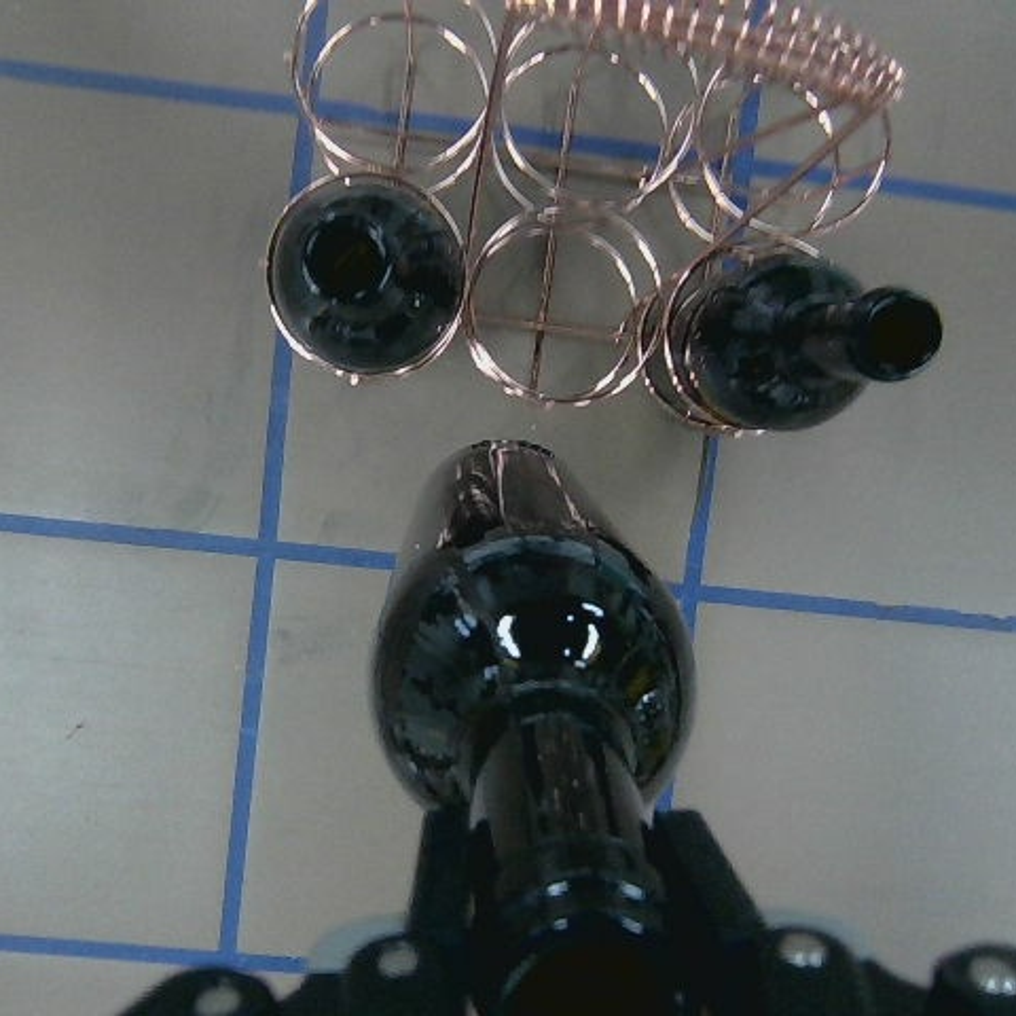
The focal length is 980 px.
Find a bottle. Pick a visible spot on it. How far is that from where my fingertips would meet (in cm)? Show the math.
Where the fingertips would meet: at (565, 869), depth ≈ 16.0 cm
Bottle: at (367, 252), depth ≈ 27.8 cm
Ahead = object depth − fingertip depth = 27.8 − 16.0 = 11.8 cm
Right of the fingertips ≈ -4.8 cm
Down from the fingertips ≈ -13.1 cm
Straight-line distance = √(ahead² + right² + down²) = √(11.8² + (-4.8)² + (-13.1)²) = 18.3 cm
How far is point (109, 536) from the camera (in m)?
0.53
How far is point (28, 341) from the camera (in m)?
0.52
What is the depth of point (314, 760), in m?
0.55
